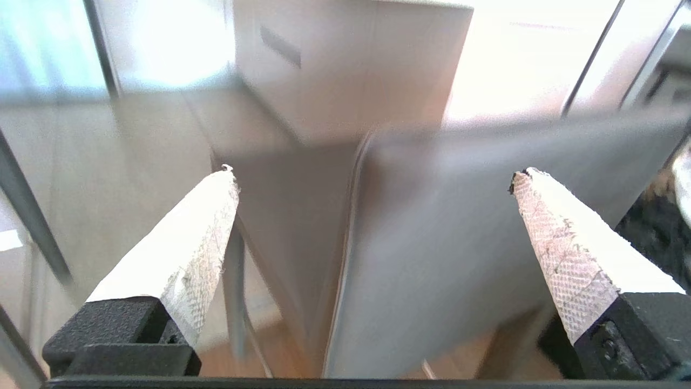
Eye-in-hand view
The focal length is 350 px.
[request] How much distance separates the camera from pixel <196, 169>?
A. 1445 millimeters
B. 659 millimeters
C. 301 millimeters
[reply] A.
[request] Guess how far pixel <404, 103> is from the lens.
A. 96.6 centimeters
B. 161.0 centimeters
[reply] A.
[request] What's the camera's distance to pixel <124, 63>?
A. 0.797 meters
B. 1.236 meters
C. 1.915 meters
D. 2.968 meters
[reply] C.
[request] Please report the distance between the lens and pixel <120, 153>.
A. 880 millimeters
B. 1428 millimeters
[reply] B.
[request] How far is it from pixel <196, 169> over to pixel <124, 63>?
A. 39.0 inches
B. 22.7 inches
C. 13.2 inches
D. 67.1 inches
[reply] A.
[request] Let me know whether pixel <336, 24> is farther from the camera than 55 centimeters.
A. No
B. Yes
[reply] B.
